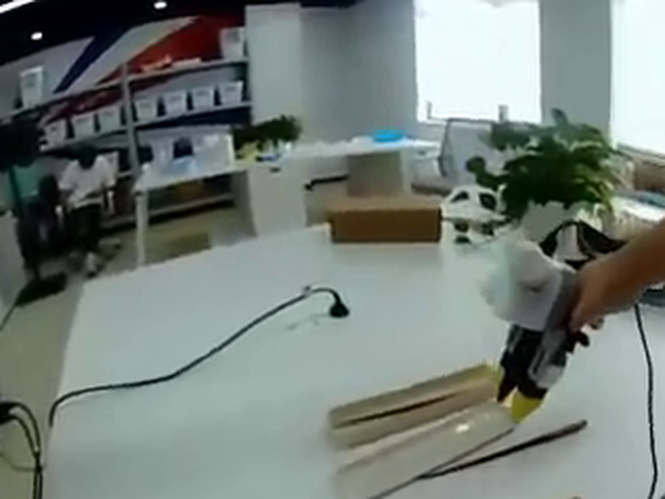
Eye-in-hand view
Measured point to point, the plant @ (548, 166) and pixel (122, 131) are 227.4 inches apart.
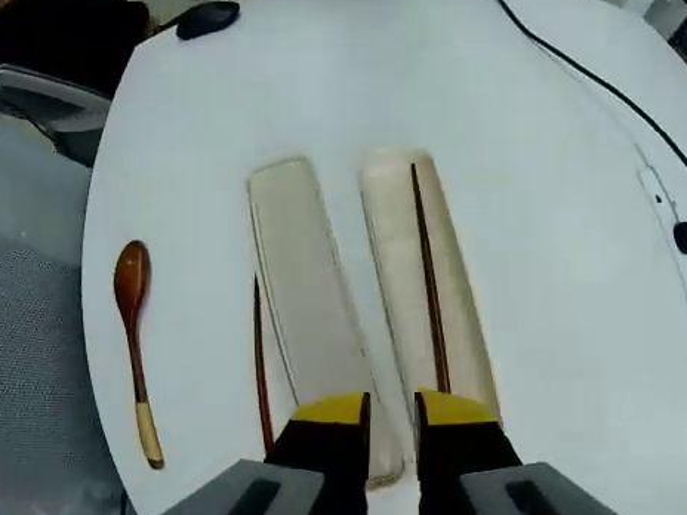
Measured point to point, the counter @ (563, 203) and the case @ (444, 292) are 5.3 inches apart.
